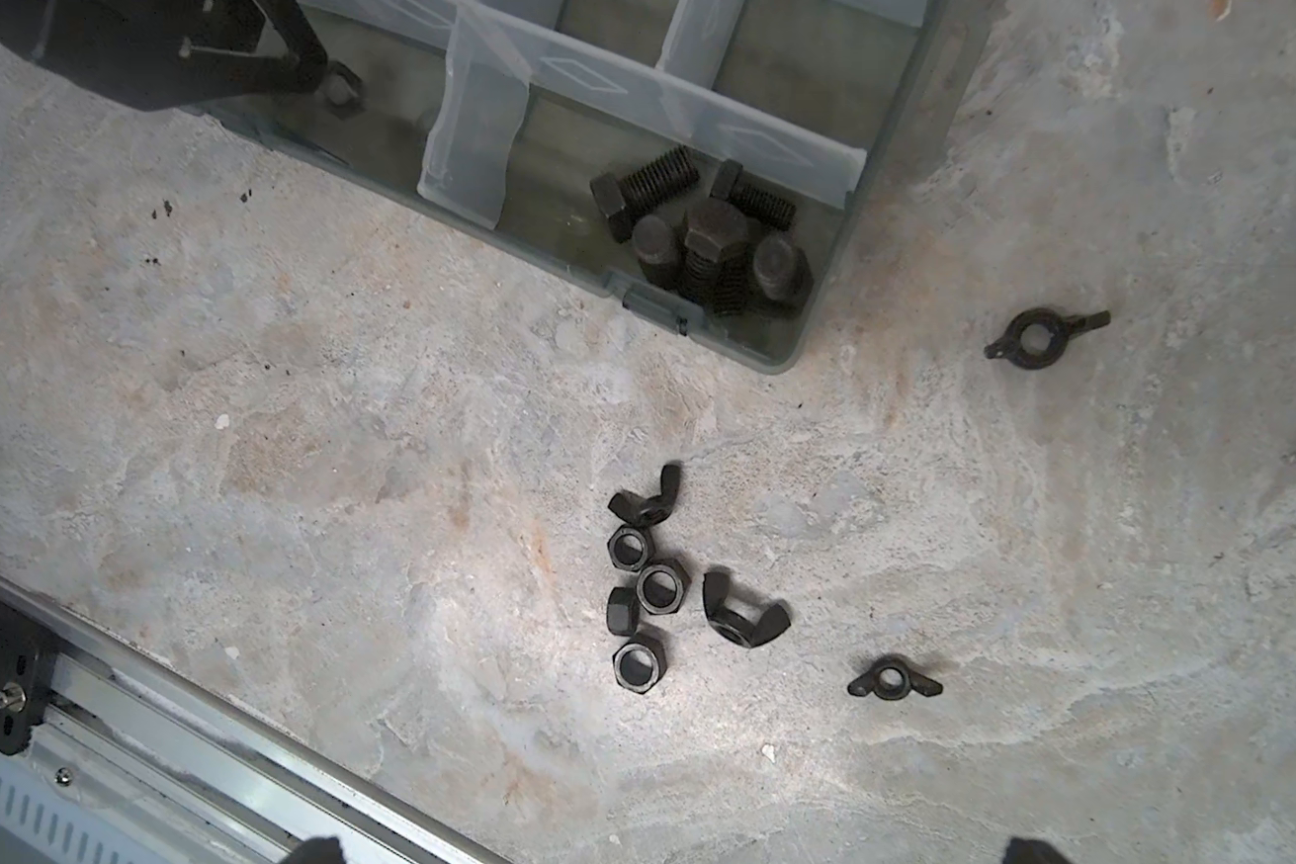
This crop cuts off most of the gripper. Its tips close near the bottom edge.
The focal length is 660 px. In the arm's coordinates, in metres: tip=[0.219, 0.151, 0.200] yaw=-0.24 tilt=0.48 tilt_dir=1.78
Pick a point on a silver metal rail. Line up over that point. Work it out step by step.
Silver metal rail: pixel (267, 742)
Going straight down, the gripper lands at: (779, 597)
Offset right in the image ≈ -0.263 m
Offset up in the image ≈ -0.083 m
Image right, in the arm's axes = (cos(yaw), sin(yaw)) = (cos(-0.24), sin(-0.24)) = (0.971, -0.238)
Image up, in the arm's axes = (-sin(yaw), cos(yaw)) = (0.238, 0.971)
Move = offset right × image right + offset up × image up = -0.263 × (0.971, -0.238) + (-0.083) × (0.238, 0.971) = (-0.275, -0.018) m
Goal = tip + move = (0.219, 0.151) + (-0.275, -0.018) = (-0.056, 0.133) m
Distance to move = √((-0.275)² + (-0.018)²) = 0.276 m
Lined up before moving (within 0.02 m)? 0.276 ≥ 0.02, so no
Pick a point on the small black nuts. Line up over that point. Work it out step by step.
Small black nuts: pixel (654, 589)
Going straight down, the gripper lands at: (779, 597)
Offset right in the image ≈ -0.054 m
Offset up in the image ≈ 0.001 m
Image right, in the arm's axes = (cos(yaw), sin(yaw)) = (cos(-0.24), sin(-0.24)) = (0.971, -0.238)
Image up, in the arm's axes = (-sin(yaw), cos(yaw)) = (0.238, 0.971)
Move = offset right × image right + offset up × image up = -0.054 × (0.971, -0.238) + 0.001 × (0.238, 0.971) = (-0.052, 0.014) m
Goal = tip + move = (0.219, 0.151) + (-0.052, 0.014) = (0.167, 0.165) m
Distance to move = √((-0.052)² + 0.014²) = 0.054 m
Lined up before moving (within 0.02 m)? 0.054 ≥ 0.02, so no
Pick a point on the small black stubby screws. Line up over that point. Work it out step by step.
Small black stubby screws: pixel (707, 238)
Going straight down, the gripper lands at: (779, 597)
Offset right in the image ≈ -0.023 m
Offset up in the image ≈ 0.127 m
Image right, in the arm's axes = (cos(yaw), sin(yaw)) = (cos(-0.24), sin(-0.24)) = (0.971, -0.238)
Image up, in the arm's axes = (-sin(yaw), cos(yaw)) = (0.238, 0.971)
Move = offset right × image right + offset up × image up = -0.023 × (0.971, -0.238) + 0.127 × (0.238, 0.971) = (0.008, 0.129) m
Goal = tip + move = (0.219, 0.151) + (0.008, 0.129) = (0.227, 0.280) m
Distance to move = √(0.008² + 0.129²) = 0.129 m
Lined up before moving (within 0.02 m)? 0.129 ≥ 0.02, so no
